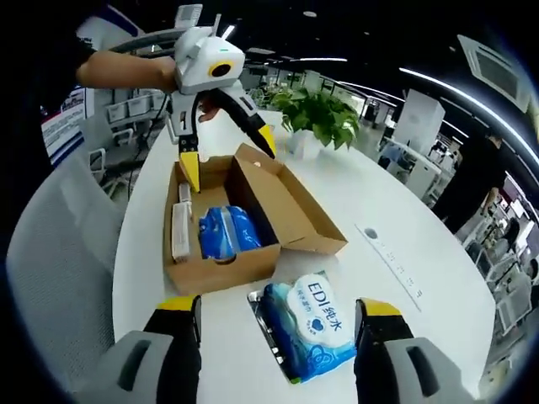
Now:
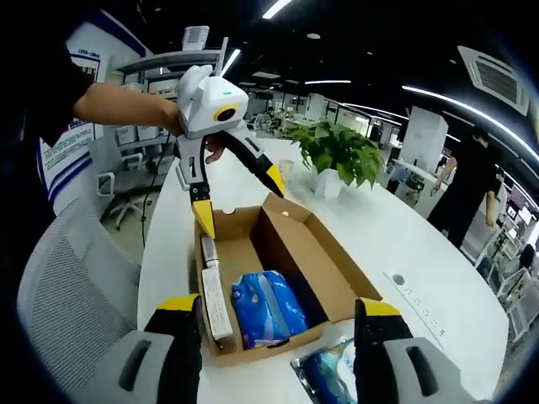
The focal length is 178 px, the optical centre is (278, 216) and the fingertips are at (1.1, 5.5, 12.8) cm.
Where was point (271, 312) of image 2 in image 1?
[227, 237]
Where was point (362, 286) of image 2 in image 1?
[326, 228]
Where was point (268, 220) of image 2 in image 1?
[239, 168]
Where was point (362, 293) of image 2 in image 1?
[325, 233]
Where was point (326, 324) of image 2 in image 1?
[275, 247]
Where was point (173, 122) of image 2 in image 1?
[169, 82]
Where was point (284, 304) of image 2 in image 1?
[241, 231]
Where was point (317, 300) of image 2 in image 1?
[272, 229]
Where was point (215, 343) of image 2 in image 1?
[172, 260]
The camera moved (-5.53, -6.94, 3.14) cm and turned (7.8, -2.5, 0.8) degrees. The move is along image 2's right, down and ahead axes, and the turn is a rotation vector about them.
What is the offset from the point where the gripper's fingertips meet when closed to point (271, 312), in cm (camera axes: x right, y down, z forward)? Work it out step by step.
Match in image 1: (227, 237)
Lens distortion: too large to triangulate
Estimated depth ≈ 22.9 cm
Right of the camera ≈ -0.9 cm
Down from the camera ≈ 13.8 cm
From the fingertips = (right, down, depth) - fingertips = (-0.9, 13.8, 22.9) - (1.1, 5.5, 12.8) = (-2.0, 8.3, 10.1) cm
Between the fingers? no
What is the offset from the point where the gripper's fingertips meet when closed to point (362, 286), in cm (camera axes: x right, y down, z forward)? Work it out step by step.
Match in image 1: (326, 228)
Lens distortion: too large to triangulate
Estimated depth ≈ 32.1 cm
Right of the camera ≈ 17.6 cm
Down from the camera ≈ 14.5 cm
From the fingertips = (right, down, depth) - fingertips = (17.6, 14.5, 32.1) - (1.1, 5.5, 12.8) = (16.5, 9.0, 19.3) cm
Between the fingers? no
